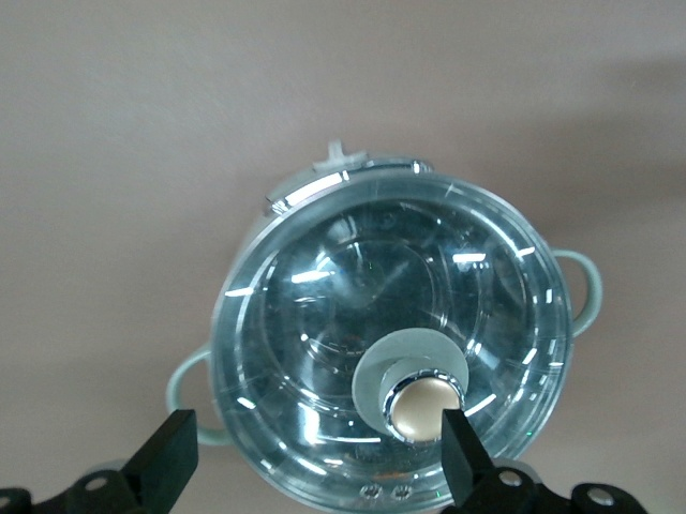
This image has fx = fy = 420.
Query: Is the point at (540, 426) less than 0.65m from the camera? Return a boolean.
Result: true
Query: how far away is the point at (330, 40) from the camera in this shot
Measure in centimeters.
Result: The point at (330, 40) is at a depth of 35.3cm.
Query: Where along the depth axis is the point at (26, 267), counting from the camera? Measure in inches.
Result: Along the camera's viewing axis, the point at (26, 267) is 14.3in out.
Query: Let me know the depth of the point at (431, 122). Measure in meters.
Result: The distance between the lens and the point at (431, 122) is 0.378m.
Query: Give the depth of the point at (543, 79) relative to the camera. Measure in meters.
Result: Looking through the camera, the point at (543, 79) is about 0.381m away.
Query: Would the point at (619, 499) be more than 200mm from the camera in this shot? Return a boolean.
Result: false
